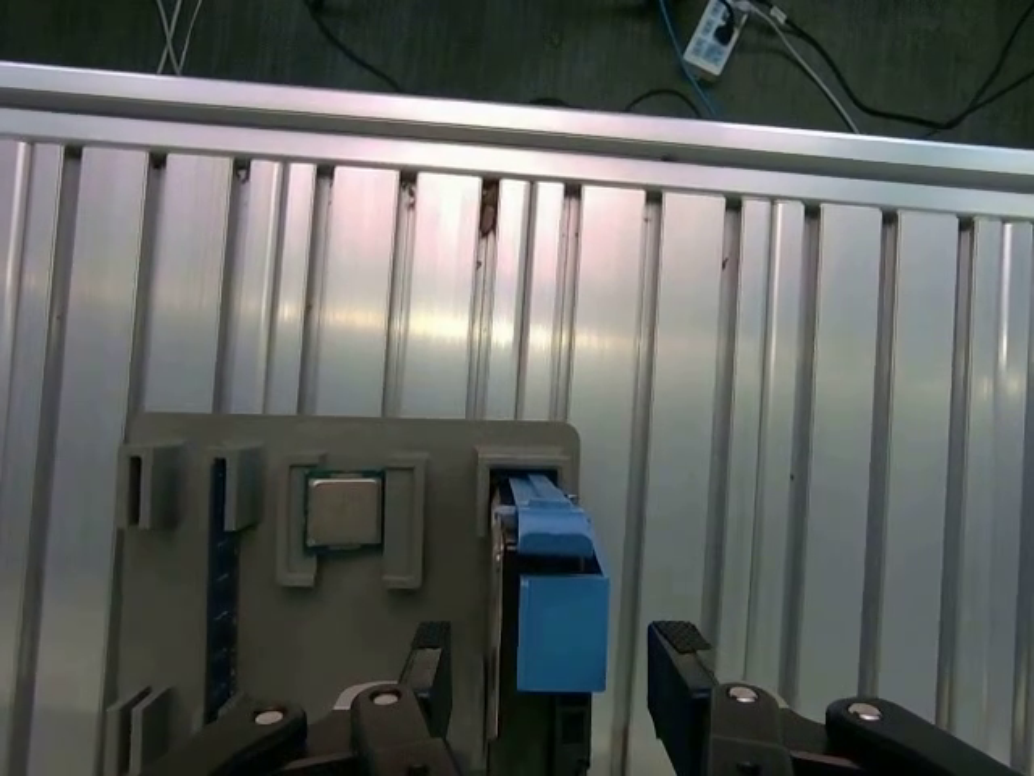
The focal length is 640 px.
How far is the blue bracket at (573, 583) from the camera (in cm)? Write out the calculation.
Actual size ≈ 2.0 cm
Edges: (521, 585), (609, 582)
Apparent size = √((609 − 521)² + (585 − 582)²) = 88 px
Depth = focal length × actual size ÷ apparent size = 640 × 2.0 ÷ 88 = 14.5 cm
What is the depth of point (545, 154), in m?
0.31
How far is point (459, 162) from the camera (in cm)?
30.9
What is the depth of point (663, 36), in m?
1.18
